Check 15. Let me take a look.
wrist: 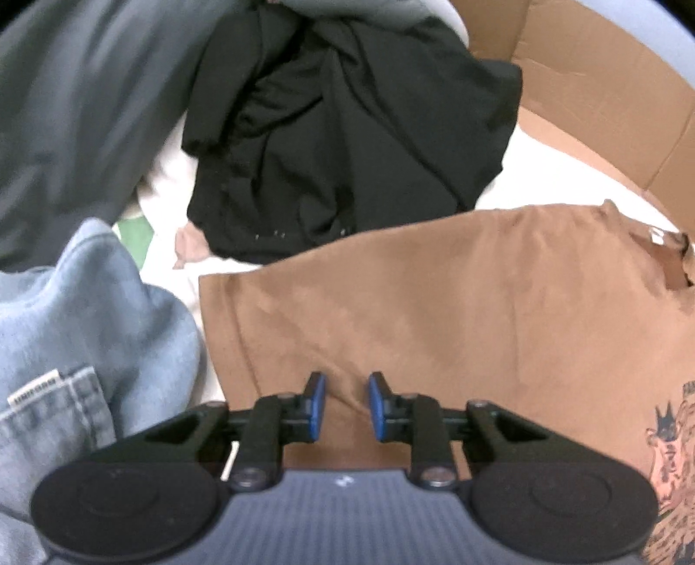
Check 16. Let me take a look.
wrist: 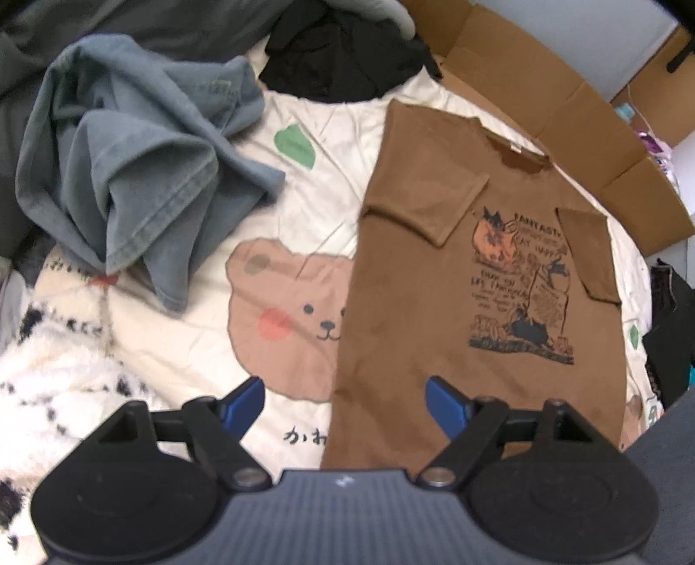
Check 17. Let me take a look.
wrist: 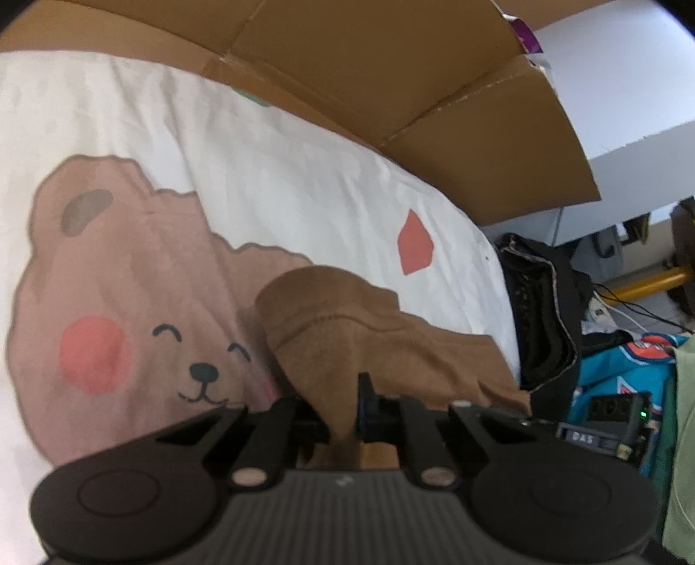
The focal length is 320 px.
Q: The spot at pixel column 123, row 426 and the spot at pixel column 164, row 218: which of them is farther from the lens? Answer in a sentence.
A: When the spot at pixel column 123, row 426 and the spot at pixel column 164, row 218 are compared by camera distance, the farther is the spot at pixel column 164, row 218.
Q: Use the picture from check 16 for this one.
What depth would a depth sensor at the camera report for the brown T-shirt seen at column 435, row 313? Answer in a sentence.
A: The brown T-shirt seen at column 435, row 313 lies at roughly 37.7cm from the camera.
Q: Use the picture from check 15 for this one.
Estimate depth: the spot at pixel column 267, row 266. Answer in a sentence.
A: From the lens, the spot at pixel column 267, row 266 is about 18.2cm away.
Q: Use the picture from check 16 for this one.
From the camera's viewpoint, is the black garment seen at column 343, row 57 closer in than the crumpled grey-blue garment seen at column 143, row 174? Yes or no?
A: No
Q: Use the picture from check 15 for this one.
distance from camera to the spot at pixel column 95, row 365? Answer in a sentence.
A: The camera is separated from the spot at pixel column 95, row 365 by 10.7cm.
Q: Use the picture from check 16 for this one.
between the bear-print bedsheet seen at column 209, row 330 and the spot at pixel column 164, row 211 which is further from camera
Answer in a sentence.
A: Of the bear-print bedsheet seen at column 209, row 330 and the spot at pixel column 164, row 211, the one sitting further away is the bear-print bedsheet seen at column 209, row 330.
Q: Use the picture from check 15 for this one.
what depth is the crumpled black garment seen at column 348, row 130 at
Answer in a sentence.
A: Relative to the camera, the crumpled black garment seen at column 348, row 130 sits at a depth of 19.5cm.
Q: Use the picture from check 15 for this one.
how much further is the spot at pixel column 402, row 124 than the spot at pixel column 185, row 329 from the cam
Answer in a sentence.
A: Behind the spot at pixel column 185, row 329, at a greater camera distance, sits the spot at pixel column 402, row 124, by 4.2cm.
